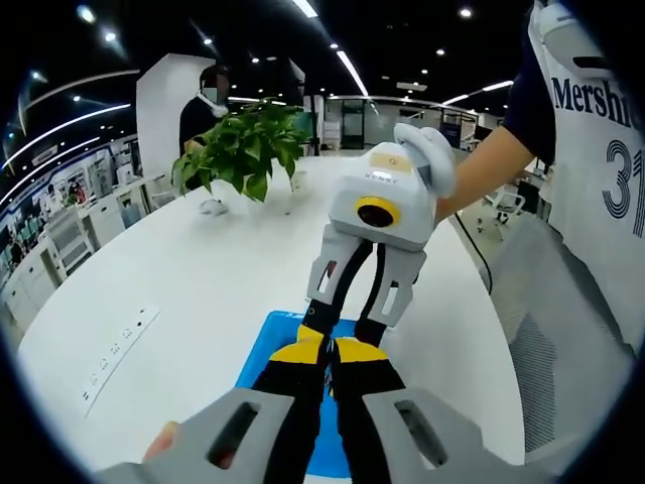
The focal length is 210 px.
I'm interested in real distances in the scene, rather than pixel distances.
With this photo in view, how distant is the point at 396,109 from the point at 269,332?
6.683 meters

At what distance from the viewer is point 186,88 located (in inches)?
82.08

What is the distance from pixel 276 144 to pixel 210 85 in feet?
3.760

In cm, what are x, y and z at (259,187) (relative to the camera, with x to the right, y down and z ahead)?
(-17.1, -14.4, 51.4)

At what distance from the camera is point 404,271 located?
0.508 feet

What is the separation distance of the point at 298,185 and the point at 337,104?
6213 millimetres

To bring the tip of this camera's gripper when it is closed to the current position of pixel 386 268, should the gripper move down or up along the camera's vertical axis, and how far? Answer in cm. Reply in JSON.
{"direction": "up", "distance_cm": 3.9}

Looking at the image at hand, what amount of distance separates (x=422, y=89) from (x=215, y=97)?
5.598 meters

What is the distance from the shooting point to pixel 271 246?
46.5 cm

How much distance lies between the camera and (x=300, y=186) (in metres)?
0.742

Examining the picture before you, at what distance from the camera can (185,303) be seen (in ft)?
0.999

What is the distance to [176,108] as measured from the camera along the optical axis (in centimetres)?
211.9

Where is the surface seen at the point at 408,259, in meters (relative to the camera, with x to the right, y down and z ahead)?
(0.064, 0.013, 0.157)

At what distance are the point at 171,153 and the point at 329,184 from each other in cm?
290.2

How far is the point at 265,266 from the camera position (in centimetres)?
40.1

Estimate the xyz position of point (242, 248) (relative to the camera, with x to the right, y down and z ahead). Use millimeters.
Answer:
(-191, 12, 458)

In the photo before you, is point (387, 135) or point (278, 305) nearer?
point (278, 305)

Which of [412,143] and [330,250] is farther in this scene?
[330,250]

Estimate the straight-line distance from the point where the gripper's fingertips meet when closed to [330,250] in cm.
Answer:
7.8

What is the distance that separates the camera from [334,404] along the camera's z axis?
0.177 m

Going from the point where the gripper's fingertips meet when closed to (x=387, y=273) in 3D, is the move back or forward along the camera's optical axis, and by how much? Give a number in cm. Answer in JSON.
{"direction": "forward", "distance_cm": 4.1}

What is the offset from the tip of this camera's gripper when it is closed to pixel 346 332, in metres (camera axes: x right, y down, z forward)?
(0.019, 0.043, 0.110)

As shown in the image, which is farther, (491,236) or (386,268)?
(491,236)

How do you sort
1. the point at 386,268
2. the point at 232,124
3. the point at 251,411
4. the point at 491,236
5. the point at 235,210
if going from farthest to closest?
the point at 491,236 → the point at 235,210 → the point at 232,124 → the point at 386,268 → the point at 251,411

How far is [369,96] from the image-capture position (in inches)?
201.14

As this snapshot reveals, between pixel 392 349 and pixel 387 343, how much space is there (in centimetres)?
1.2

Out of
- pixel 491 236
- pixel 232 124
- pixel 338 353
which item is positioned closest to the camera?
pixel 338 353
